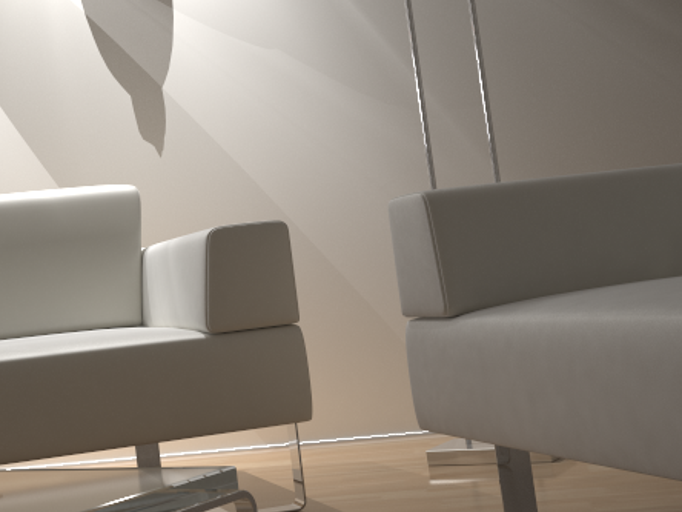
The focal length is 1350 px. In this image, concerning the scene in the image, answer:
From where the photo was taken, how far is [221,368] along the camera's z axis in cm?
257

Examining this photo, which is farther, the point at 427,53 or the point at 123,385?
the point at 427,53

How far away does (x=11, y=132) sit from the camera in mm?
3880

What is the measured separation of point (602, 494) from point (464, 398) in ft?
2.10

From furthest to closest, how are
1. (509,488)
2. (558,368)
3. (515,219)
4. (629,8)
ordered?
1. (629,8)
2. (509,488)
3. (515,219)
4. (558,368)

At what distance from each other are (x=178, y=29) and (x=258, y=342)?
1.51 m

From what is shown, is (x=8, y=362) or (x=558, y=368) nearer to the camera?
(x=558, y=368)

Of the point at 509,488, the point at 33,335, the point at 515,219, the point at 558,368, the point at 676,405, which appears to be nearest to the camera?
the point at 676,405

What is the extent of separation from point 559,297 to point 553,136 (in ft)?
5.87

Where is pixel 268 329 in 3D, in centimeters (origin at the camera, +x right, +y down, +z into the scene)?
(-14, 14, 262)

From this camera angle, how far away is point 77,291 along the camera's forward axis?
309cm

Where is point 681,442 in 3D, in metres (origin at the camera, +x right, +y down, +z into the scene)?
(0.37, 0.20, 1.57)

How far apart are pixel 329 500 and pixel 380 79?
53.8 inches

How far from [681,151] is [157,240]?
4.74 feet

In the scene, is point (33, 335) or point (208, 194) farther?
point (208, 194)

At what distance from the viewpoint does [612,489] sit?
2667mm

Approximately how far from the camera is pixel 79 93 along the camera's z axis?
3858 millimetres

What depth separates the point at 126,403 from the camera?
2507mm

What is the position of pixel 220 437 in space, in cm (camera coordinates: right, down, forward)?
(-34, 51, 382)

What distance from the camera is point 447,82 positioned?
3.76 m

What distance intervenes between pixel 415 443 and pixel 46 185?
1.28 meters

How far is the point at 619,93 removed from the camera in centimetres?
371

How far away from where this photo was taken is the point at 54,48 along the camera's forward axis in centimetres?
386
